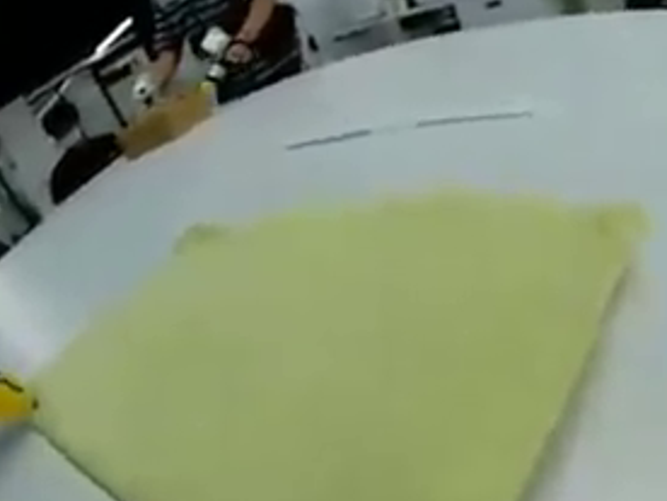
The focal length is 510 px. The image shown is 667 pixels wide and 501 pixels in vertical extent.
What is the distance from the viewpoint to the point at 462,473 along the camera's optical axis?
0.131 m

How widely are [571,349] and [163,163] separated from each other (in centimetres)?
99.2

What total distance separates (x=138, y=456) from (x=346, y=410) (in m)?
0.107

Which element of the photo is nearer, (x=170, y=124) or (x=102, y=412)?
(x=102, y=412)

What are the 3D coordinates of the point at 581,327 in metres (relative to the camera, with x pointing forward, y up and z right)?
(0.157, -0.023, 0.083)

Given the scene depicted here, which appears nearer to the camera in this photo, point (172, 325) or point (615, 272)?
point (615, 272)

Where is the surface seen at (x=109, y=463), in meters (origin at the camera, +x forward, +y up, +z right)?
(0.218, -0.094, -0.113)

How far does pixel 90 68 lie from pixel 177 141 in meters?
5.088

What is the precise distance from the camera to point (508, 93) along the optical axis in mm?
459

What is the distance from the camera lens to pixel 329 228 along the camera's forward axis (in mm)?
315

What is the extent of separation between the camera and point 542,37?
2.228 feet

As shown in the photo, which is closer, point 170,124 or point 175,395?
point 175,395

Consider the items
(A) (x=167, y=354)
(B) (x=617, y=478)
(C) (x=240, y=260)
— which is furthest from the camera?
(C) (x=240, y=260)

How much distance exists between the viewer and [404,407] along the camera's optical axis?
0.163 meters

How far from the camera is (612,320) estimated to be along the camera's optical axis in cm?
15.6

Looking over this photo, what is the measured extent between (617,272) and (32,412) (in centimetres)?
38.0

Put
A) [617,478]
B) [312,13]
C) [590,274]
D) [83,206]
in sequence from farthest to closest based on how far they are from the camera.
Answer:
[312,13]
[83,206]
[590,274]
[617,478]

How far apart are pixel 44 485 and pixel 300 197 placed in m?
0.284

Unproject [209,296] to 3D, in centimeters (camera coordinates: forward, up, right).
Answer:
(31.4, -2.6, -7.8)

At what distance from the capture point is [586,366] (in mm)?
145

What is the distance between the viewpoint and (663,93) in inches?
13.46

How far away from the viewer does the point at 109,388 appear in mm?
279

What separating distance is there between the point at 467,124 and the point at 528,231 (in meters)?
0.220
